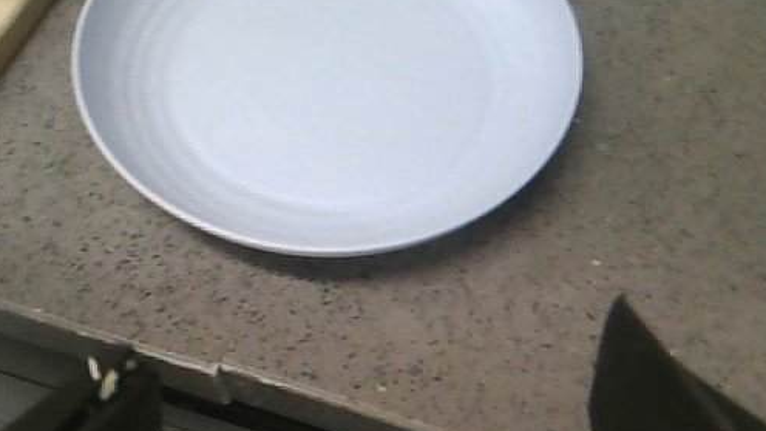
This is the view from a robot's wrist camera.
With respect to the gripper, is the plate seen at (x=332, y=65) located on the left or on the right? Left
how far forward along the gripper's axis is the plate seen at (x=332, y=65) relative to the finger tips 270 millimetres
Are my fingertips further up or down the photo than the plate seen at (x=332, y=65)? Down
